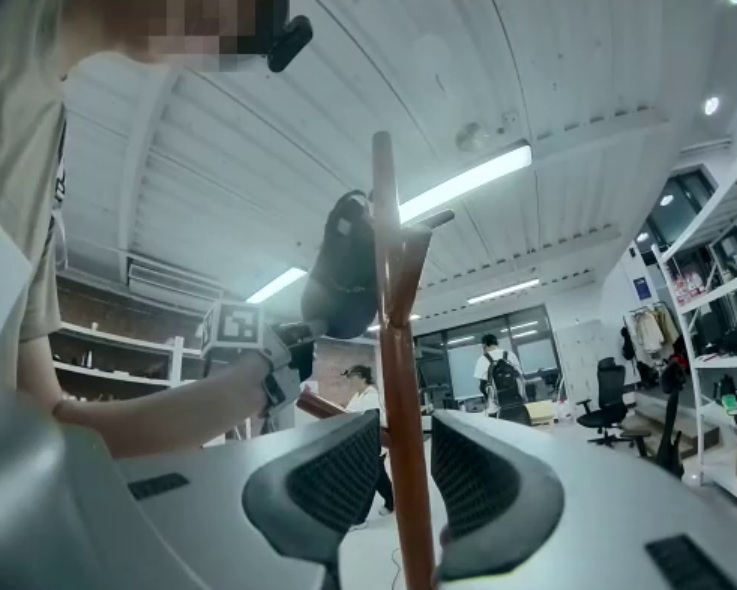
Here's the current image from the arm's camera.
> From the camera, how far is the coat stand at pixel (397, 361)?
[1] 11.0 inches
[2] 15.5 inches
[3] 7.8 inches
[3] 7.8 inches
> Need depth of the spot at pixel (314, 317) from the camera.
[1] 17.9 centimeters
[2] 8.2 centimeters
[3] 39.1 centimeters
[3] 39.1 centimeters
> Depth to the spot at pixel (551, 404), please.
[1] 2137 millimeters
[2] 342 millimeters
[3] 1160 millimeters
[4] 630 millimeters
[1] 2137 millimeters
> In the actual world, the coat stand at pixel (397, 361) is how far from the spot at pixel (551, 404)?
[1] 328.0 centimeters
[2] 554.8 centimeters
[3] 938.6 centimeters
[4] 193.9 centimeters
[1] 328.0 centimeters
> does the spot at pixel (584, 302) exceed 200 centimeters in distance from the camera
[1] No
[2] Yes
[2] Yes
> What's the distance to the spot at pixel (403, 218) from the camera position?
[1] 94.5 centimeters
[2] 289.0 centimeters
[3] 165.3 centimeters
[3] 165.3 centimeters
